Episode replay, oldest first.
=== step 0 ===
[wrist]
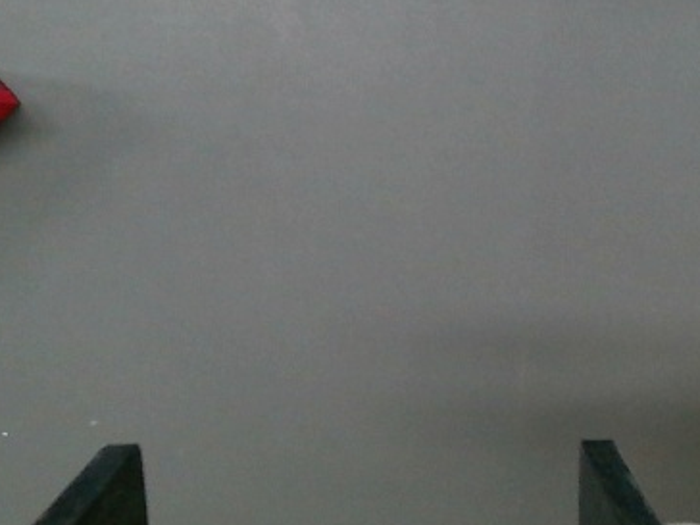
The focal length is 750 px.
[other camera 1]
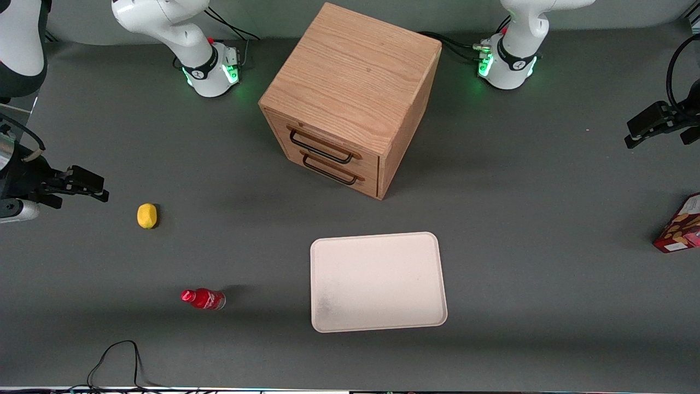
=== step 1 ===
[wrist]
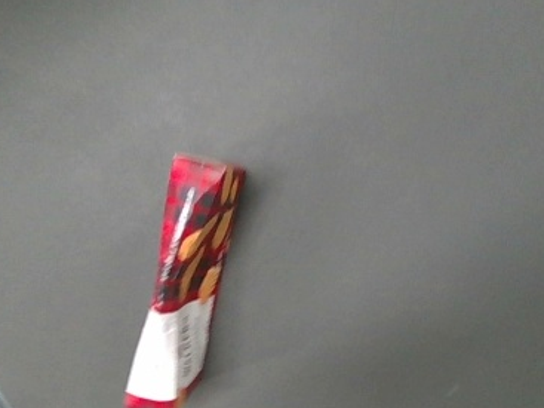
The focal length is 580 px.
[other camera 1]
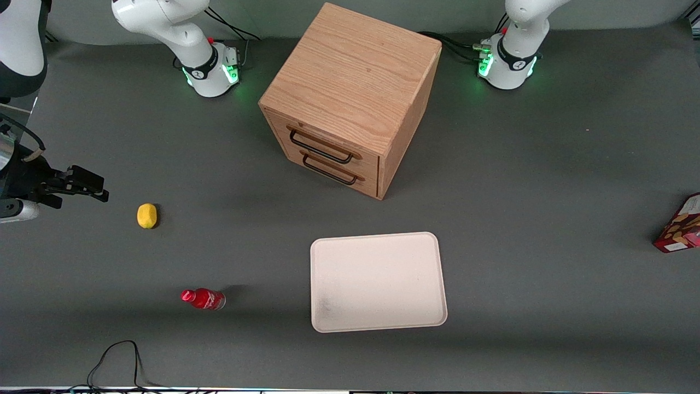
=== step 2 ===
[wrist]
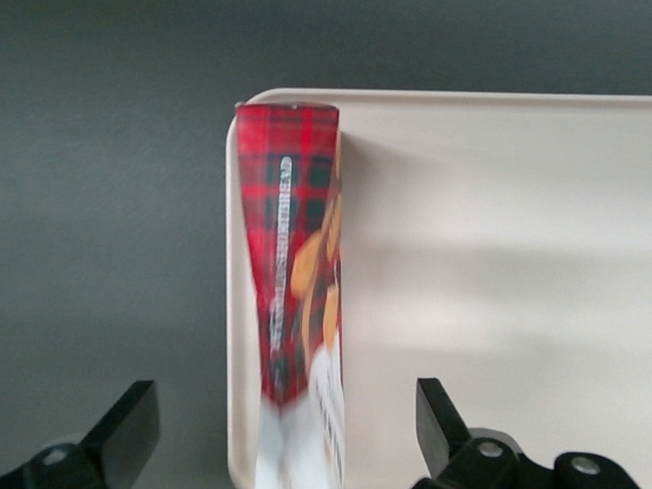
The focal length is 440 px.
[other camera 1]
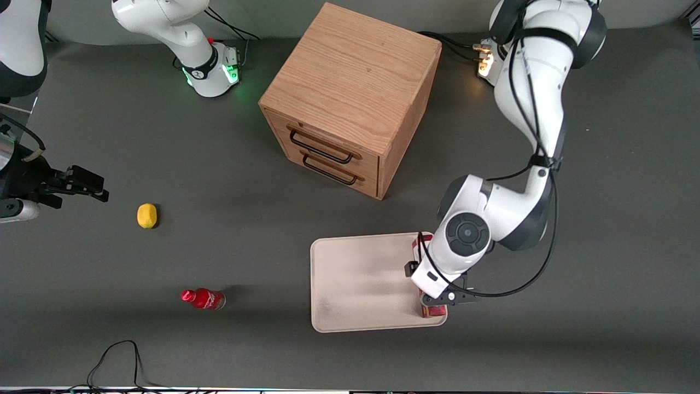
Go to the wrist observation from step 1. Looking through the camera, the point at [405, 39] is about 20.9in away.
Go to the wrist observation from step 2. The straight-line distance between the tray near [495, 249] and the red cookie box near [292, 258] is 6.3in.
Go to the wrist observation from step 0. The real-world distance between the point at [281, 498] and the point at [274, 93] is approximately 14.3in.
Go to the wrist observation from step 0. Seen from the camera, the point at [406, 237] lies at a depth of 25.1in.
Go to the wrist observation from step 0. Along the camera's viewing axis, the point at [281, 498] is 27.5in out.
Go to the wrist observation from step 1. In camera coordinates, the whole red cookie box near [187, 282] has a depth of 19.0in.
